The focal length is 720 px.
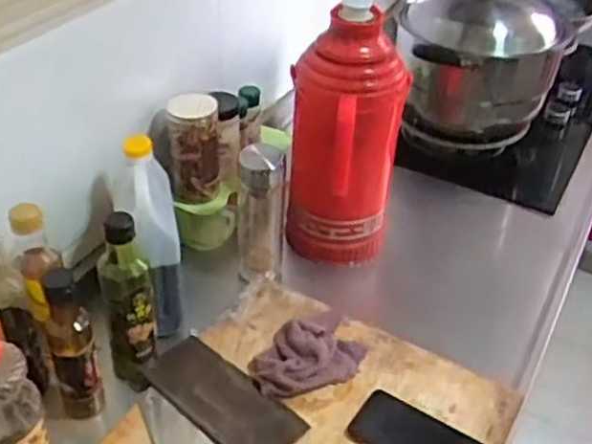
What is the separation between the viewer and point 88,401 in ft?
2.725

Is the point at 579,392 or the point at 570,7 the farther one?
the point at 579,392

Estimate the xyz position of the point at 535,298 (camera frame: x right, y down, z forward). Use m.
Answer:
(0.436, 0.139, 1.330)

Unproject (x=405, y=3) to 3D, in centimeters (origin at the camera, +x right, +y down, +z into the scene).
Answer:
(20.2, -40.5, 134.2)

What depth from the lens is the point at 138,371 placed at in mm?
868

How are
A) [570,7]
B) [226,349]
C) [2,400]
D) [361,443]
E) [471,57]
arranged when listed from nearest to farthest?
1. [2,400]
2. [361,443]
3. [226,349]
4. [471,57]
5. [570,7]

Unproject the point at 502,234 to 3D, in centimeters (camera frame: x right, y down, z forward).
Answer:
(37.0, 2.3, 130.3)

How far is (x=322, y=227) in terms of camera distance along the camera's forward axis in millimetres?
1061

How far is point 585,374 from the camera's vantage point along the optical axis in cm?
212.1

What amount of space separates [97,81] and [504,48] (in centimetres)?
66.8

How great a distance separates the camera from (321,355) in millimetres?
885

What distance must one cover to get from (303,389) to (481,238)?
0.587 m

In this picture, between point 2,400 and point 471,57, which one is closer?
point 2,400

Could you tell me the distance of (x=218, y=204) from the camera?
3.526ft

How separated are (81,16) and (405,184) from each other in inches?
25.63

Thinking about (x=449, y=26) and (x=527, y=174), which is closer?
(x=449, y=26)

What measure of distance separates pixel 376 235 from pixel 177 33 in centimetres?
42.4

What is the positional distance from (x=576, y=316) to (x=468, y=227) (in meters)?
1.065

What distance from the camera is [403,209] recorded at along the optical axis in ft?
4.216

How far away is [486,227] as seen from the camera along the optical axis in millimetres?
1305

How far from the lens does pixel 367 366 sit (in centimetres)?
90.5

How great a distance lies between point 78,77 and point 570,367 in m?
1.748

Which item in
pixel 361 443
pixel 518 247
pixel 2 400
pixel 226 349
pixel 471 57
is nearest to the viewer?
pixel 2 400
